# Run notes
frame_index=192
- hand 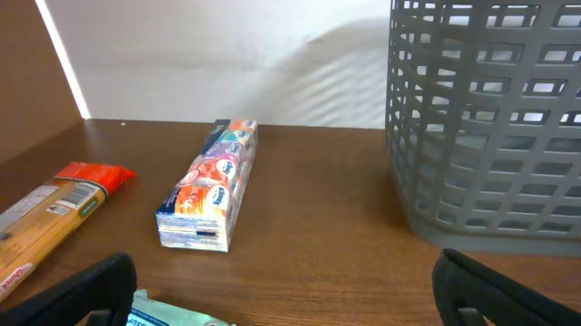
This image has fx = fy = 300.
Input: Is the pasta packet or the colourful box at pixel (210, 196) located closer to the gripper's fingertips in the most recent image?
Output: The colourful box.
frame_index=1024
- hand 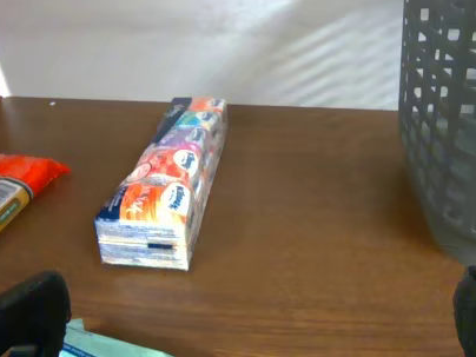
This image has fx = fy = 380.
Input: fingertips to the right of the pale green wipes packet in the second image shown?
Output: Yes.
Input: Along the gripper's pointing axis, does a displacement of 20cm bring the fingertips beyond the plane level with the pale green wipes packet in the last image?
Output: Yes.
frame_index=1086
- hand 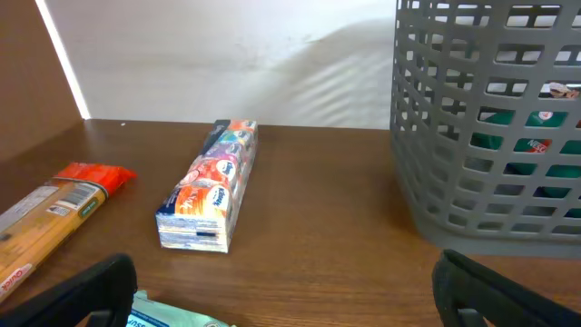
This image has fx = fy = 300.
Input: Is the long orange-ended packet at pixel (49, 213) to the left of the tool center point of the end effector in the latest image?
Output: Yes.
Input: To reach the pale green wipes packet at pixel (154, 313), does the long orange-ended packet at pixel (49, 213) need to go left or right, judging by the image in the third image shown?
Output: Right.
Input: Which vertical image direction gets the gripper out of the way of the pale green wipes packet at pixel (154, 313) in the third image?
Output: Up.
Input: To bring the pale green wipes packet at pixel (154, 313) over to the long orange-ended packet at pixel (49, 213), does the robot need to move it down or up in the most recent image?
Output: Up.
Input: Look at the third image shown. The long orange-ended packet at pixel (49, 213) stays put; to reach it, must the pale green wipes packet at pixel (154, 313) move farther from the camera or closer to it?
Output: Farther.
